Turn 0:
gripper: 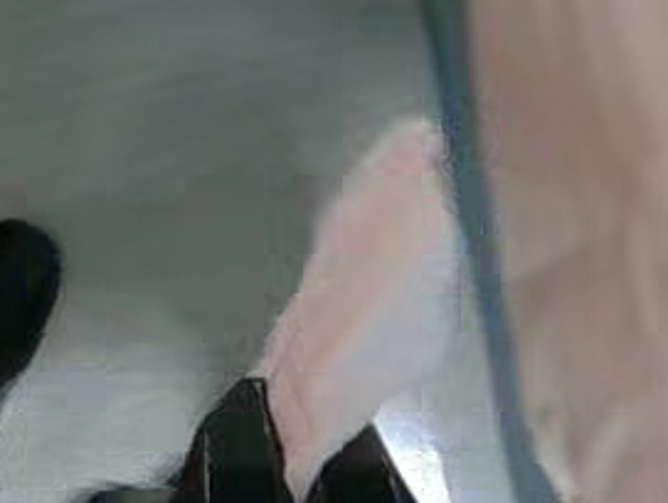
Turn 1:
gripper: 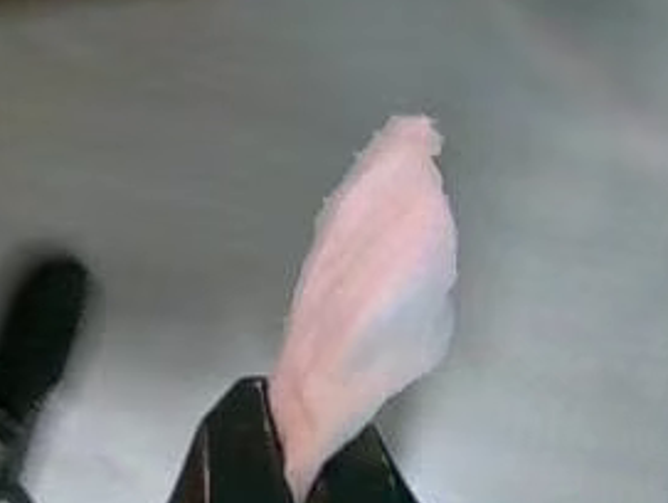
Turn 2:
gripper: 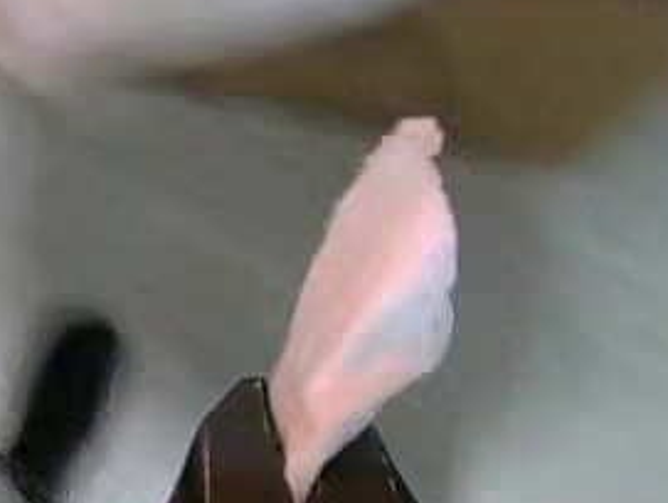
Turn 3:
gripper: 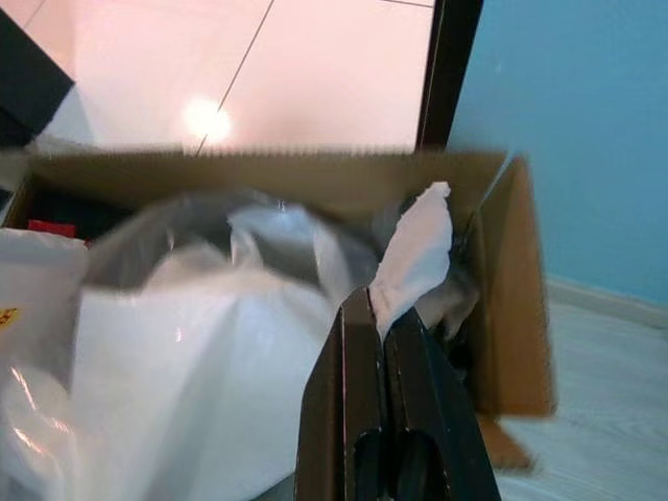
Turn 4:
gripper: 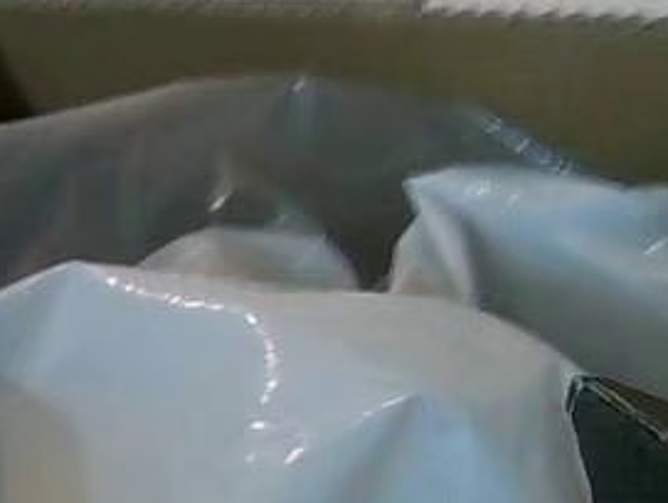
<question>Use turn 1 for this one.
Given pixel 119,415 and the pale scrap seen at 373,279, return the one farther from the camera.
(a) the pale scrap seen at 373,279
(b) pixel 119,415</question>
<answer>b</answer>
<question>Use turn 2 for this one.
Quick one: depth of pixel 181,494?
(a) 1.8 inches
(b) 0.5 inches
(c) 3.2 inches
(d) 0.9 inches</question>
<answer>c</answer>
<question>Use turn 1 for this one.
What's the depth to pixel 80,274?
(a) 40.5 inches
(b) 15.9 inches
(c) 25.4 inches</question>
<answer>c</answer>
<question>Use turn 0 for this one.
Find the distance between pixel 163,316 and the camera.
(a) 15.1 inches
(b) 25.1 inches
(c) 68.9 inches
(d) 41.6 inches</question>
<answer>b</answer>
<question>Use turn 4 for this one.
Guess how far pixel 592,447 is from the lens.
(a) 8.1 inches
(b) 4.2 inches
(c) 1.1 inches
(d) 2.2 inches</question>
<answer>b</answer>
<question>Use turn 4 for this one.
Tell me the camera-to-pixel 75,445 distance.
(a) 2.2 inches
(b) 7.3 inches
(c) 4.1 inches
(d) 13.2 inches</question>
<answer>c</answer>
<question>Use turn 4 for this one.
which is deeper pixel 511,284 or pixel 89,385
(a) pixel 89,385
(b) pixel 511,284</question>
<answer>b</answer>
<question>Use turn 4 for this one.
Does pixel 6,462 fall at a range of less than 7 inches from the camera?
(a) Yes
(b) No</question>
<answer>a</answer>
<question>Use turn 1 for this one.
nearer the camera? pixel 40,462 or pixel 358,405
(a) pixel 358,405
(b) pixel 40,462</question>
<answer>a</answer>
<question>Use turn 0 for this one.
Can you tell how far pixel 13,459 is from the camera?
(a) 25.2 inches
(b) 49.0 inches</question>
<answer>a</answer>
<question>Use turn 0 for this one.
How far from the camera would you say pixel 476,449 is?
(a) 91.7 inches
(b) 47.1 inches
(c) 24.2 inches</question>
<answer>c</answer>
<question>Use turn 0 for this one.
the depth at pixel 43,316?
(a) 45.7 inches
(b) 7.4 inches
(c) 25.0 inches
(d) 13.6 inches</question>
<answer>c</answer>
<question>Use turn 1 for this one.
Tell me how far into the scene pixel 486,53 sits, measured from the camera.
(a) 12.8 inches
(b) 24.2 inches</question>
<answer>b</answer>
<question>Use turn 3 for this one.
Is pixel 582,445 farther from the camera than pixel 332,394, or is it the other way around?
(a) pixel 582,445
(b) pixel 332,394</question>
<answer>a</answer>
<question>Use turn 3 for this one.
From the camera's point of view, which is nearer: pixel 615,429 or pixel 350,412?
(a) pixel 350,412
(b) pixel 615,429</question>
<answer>a</answer>
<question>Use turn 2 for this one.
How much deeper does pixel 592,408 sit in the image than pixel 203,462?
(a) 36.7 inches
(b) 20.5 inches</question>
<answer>b</answer>
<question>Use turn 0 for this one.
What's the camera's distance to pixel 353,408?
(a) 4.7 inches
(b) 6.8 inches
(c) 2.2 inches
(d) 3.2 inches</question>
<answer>d</answer>
